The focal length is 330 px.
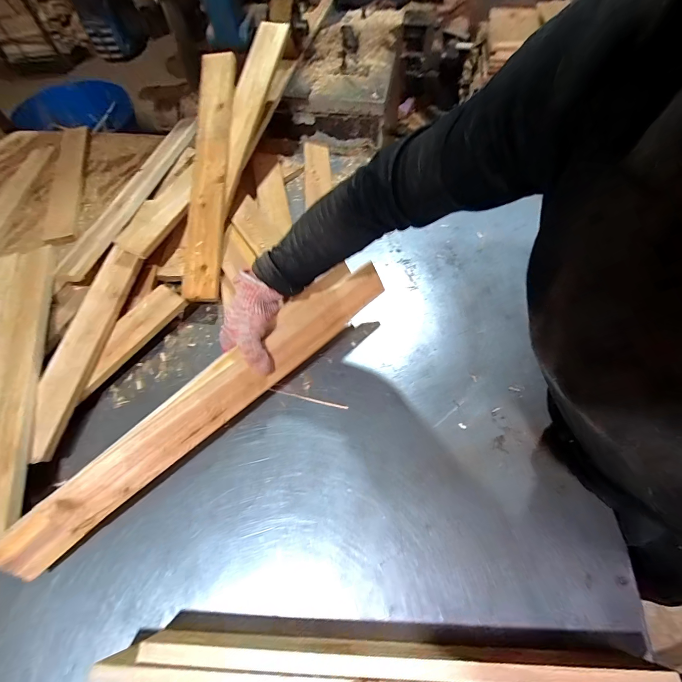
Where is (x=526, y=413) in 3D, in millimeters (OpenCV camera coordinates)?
(266, 103, 467)

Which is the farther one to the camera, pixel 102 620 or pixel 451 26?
pixel 451 26

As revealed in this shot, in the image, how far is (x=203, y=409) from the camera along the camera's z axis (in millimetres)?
413

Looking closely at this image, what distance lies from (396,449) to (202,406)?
0.857ft

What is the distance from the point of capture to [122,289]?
1.750 ft

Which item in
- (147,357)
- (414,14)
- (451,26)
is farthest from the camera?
(451,26)

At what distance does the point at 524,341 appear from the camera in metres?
0.52

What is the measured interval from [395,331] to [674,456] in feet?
1.26

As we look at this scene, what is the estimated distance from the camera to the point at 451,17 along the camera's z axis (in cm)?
190.1

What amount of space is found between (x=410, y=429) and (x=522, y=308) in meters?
0.29

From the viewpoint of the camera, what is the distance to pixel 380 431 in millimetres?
459

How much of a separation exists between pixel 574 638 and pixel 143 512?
0.51 metres

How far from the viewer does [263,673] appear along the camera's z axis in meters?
0.29

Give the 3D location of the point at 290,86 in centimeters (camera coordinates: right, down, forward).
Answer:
(-11.6, -58.7, 75.3)

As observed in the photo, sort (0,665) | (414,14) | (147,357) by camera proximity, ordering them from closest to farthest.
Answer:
1. (0,665)
2. (147,357)
3. (414,14)

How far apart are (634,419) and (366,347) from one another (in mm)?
362

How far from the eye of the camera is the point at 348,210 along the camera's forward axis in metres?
0.36

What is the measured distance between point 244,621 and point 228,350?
0.31m

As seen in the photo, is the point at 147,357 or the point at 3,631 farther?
the point at 147,357

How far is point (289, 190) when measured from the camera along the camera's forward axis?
29.14 inches

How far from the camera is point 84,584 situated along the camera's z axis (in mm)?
378

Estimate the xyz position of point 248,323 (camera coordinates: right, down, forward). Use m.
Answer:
(-0.115, -0.022, 0.405)

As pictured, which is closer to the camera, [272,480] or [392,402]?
[272,480]
